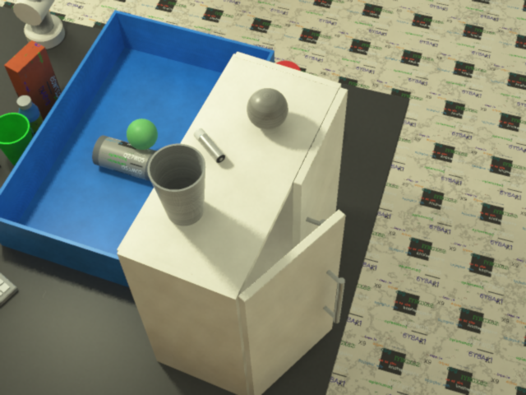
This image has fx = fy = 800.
How far from the camera would you say point <6, 147> is?
Options: 9.1 ft | 5.6 ft
=> 5.6 ft
Estimate the camera's range to the ball at <141, 134>.
Options: 5.5 ft | 3.0 ft | 1.7 ft | 0.9 ft
=> 5.5 ft
Depth of point <394, 393> from the viewer?
Options: 7.7 ft | 4.0 ft
=> 7.7 ft
